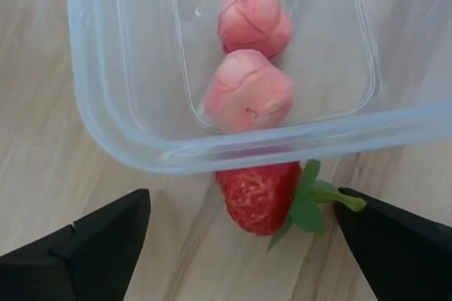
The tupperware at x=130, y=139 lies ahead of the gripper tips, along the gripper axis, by 20 millimetres.
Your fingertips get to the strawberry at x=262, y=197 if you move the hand 4 millimetres right, 13 millimetres up and 18 millimetres back.
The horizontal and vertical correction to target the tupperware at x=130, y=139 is 50 millimetres left and 21 millimetres up.
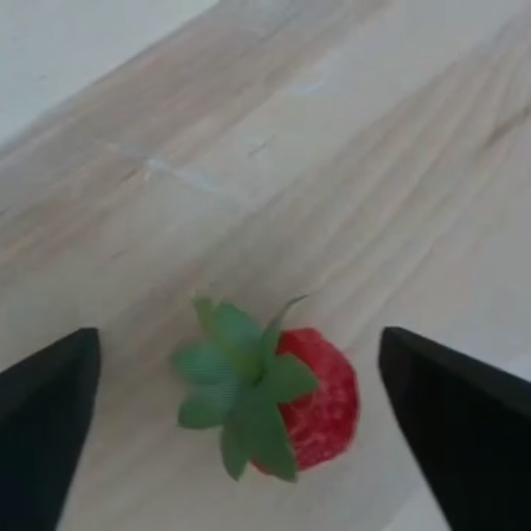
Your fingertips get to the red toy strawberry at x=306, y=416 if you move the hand 12 millimetres right, 8 millimetres down and 13 millimetres back.
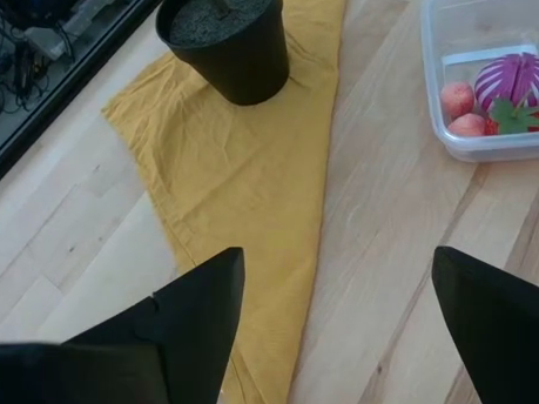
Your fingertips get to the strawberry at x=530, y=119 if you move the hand 151 millimetres right, 18 millimetres up and 182 millimetres forward.
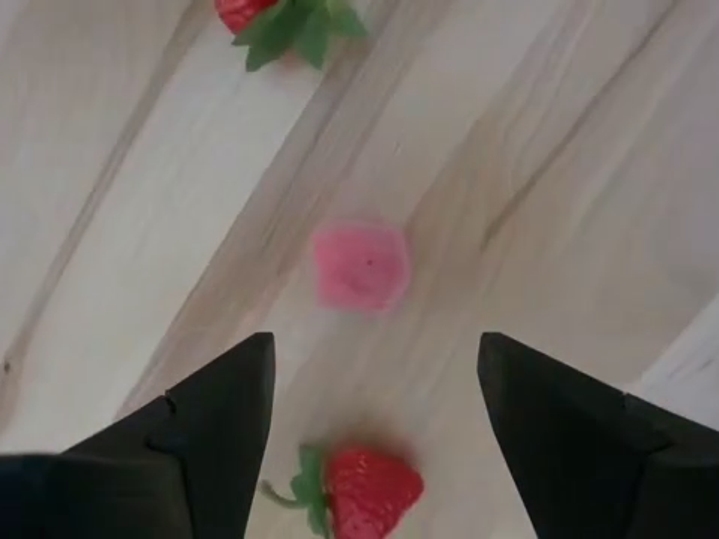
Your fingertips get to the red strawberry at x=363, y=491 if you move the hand 2 millimetres left, 60 millimetres down and 23 millimetres forward.
